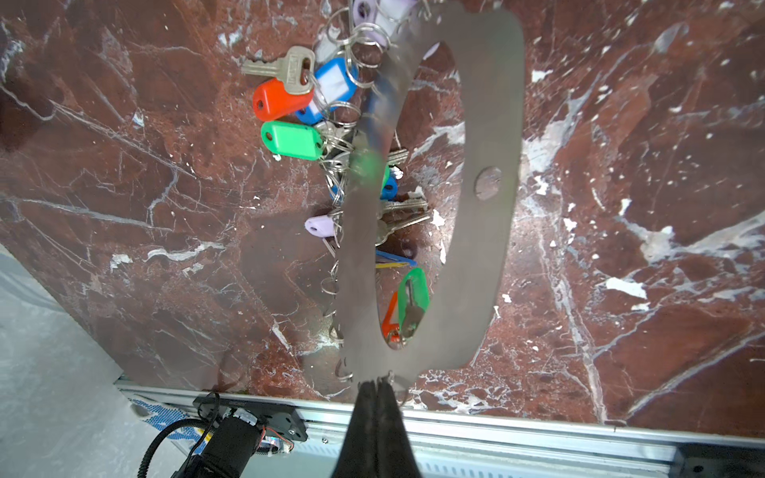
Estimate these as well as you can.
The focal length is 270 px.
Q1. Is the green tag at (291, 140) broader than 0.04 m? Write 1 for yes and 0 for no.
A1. 0

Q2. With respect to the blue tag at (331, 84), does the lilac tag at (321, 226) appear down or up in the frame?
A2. down

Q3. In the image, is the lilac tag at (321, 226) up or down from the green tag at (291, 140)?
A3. down

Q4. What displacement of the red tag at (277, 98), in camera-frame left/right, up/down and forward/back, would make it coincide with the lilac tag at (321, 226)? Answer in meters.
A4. 0.021 to the right, 0.075 down, 0.039 forward

